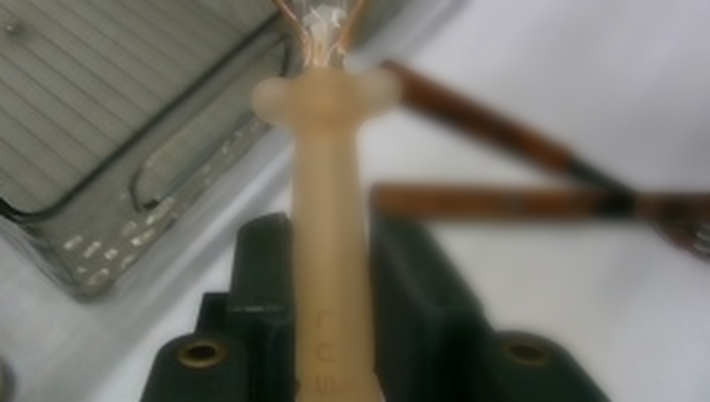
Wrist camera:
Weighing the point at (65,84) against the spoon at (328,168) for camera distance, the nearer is the spoon at (328,168).
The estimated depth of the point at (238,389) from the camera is 6.2 centimeters.
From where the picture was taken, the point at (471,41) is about 31.6 centimeters away.
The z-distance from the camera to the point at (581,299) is 25.5 centimeters.
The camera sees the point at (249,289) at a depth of 7.9 centimeters.
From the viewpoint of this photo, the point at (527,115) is 29.9 centimeters away.
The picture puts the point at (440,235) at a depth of 25.7 centimeters.
